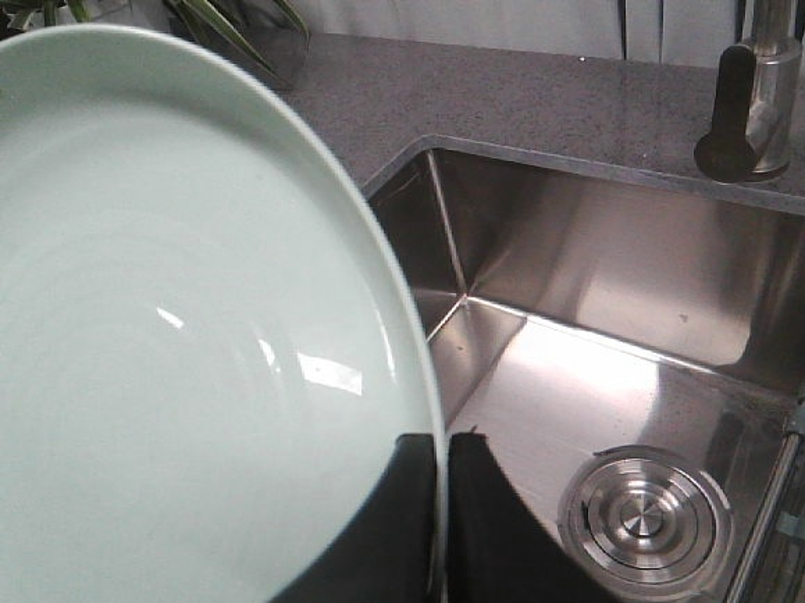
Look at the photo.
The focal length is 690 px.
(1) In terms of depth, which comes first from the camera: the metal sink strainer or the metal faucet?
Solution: metal faucet
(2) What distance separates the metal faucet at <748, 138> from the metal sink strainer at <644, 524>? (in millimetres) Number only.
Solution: 310
